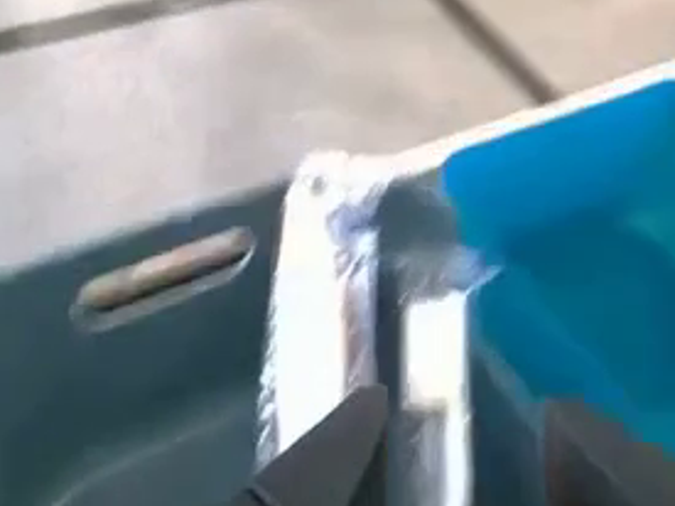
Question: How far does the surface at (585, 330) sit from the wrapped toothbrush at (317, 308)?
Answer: 13.7 centimeters

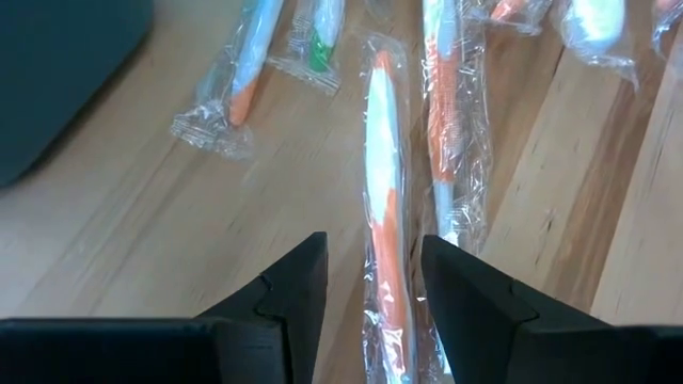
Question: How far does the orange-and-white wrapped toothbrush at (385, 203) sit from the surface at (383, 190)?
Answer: 0.5 centimeters

